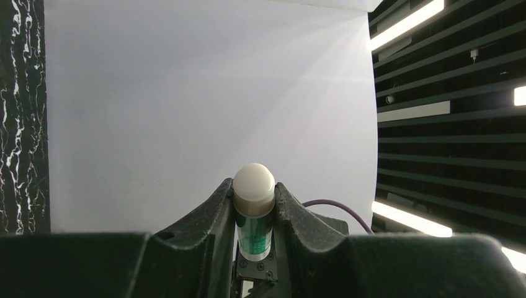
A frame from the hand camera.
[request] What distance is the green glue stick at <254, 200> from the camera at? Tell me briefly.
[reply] The distance from the camera to the green glue stick at <254, 200> is 0.124 m.
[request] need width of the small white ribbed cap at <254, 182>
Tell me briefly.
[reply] The true width of the small white ribbed cap at <254, 182> is 0.019 m.
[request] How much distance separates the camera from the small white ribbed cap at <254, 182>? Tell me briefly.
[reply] The distance between the lens and the small white ribbed cap at <254, 182> is 0.124 m.
